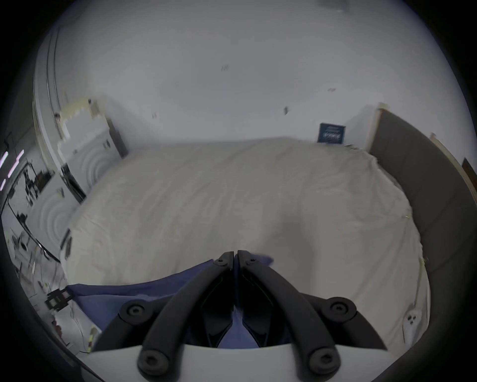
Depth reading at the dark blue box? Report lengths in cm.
73.0
